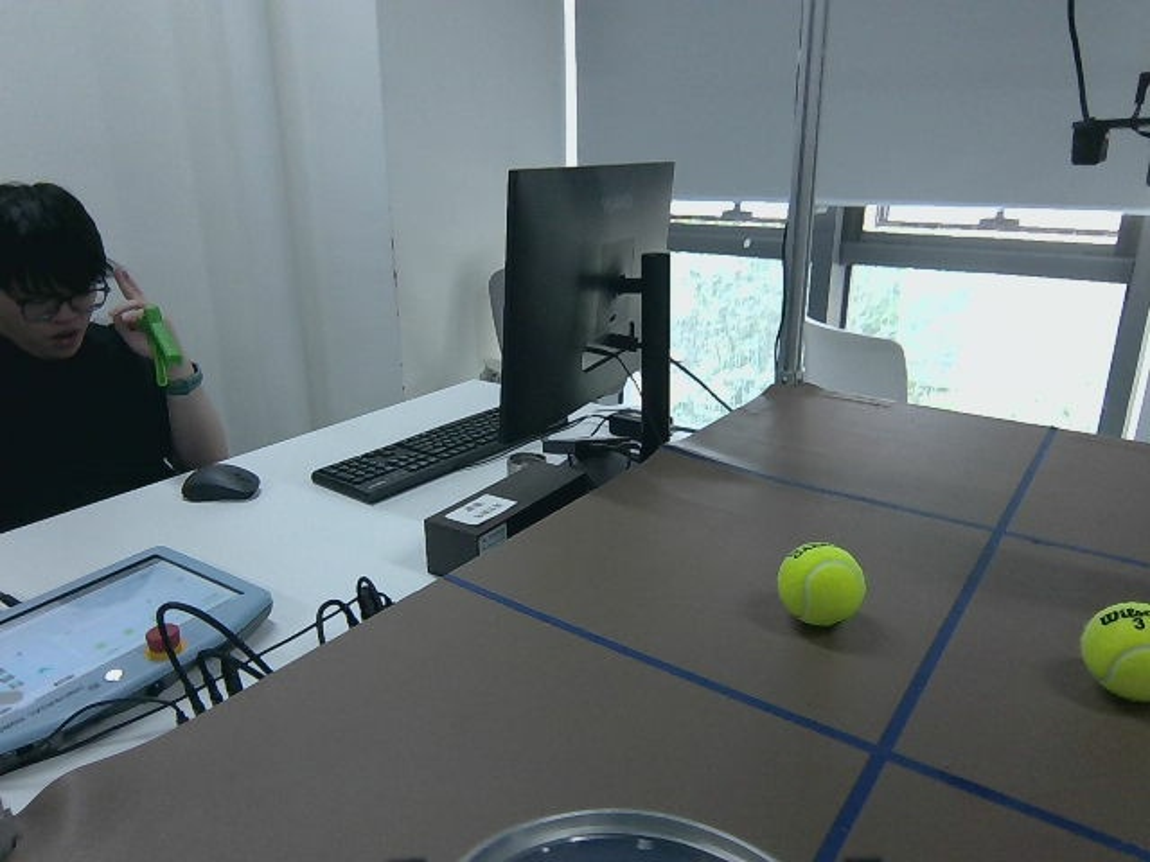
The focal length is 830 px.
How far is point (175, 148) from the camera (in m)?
2.34
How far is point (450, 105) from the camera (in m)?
2.33
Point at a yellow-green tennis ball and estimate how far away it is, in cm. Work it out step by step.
Location: (820, 575)
Endpoints: (778, 584), (865, 584)
Size in the image = 865 - 778 = 87 px
Actual size ≈ 6.6 cm
Distance from the camera = focal length × actual size / size in the image = 830 × 6.6 / 87 = 63.0 cm
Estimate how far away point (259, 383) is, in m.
2.55
